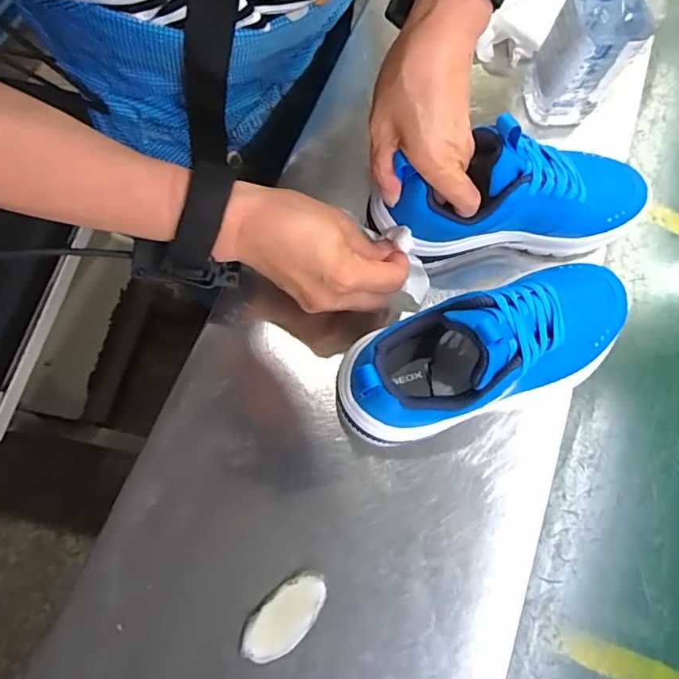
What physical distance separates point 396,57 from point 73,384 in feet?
2.446

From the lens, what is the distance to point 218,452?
1.177ft

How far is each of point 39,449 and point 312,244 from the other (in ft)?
3.178

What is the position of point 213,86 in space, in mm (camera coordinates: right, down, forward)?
(-95, -192, 372)

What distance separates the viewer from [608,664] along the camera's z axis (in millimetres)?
359

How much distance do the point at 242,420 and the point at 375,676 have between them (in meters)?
0.176

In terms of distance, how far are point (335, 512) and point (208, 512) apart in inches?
3.25

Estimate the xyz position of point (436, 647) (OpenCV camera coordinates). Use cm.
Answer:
(6.1, 18.9, 33.5)

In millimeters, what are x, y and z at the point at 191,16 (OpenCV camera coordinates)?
(-98, -216, 326)

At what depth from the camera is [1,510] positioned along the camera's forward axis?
1004mm

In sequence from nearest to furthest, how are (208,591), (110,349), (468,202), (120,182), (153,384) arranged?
(120,182), (468,202), (208,591), (110,349), (153,384)

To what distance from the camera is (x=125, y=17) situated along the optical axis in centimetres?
32.6

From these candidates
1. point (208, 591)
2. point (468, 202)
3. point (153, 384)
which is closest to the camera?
point (468, 202)

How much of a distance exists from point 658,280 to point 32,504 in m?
1.087

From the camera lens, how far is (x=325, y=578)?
1.115 ft

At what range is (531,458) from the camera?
14.08 inches

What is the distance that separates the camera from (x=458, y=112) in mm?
284

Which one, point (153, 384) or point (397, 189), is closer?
point (397, 189)

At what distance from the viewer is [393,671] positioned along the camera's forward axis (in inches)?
13.03

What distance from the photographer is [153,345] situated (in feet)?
3.440

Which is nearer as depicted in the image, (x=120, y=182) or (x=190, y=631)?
(x=120, y=182)

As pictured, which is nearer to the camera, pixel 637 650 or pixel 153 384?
pixel 637 650

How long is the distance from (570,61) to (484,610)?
0.386 m
